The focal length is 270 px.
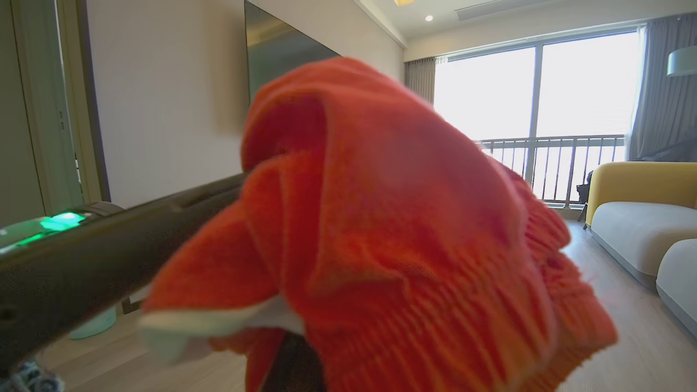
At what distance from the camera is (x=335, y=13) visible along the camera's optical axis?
226.1 cm

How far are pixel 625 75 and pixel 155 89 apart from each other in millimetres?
3801

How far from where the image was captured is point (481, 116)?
317.7cm

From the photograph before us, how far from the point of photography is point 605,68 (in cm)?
252.3

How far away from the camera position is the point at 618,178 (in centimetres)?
192.5

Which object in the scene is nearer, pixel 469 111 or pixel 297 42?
pixel 297 42

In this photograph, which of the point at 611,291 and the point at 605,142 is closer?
the point at 611,291

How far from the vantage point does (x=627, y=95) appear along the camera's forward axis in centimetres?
246.3

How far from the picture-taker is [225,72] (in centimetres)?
145.4

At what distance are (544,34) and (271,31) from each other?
267.0 centimetres

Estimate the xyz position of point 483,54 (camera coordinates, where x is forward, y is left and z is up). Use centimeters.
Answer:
(308.0, -156.3, 163.8)

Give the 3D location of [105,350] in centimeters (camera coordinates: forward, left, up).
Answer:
(96.2, 90.8, -57.9)

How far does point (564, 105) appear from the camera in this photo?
2.750 m

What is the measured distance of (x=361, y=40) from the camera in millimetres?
2609

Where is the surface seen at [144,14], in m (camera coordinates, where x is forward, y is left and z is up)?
(1.119, 0.883, 0.782)

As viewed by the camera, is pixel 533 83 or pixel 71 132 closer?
pixel 71 132

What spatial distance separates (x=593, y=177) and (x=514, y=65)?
152.7 centimetres

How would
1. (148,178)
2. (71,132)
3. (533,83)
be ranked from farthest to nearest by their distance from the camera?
(533,83) → (148,178) → (71,132)

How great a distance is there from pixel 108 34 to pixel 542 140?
3590 millimetres

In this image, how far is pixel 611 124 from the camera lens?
2566 millimetres

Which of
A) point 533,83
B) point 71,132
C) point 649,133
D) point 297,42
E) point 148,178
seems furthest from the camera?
point 533,83

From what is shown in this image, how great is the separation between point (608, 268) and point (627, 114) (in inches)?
76.06

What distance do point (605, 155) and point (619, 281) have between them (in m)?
1.890
